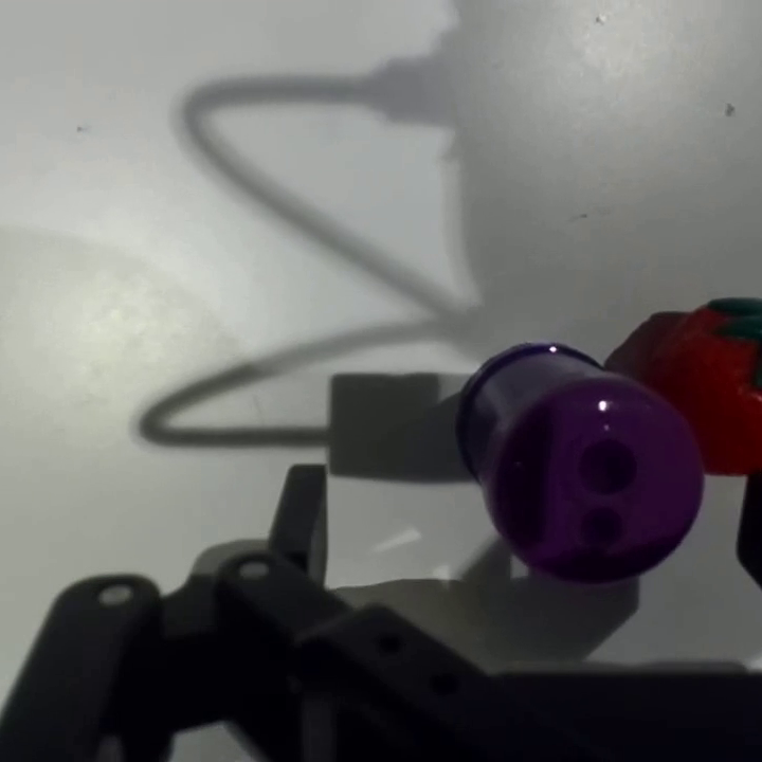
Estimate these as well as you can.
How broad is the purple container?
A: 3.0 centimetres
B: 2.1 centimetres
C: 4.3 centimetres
C
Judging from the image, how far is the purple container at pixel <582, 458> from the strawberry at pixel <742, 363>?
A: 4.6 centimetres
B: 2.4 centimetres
A
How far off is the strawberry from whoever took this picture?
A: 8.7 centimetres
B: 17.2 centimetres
B
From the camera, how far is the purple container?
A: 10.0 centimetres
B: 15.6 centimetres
B
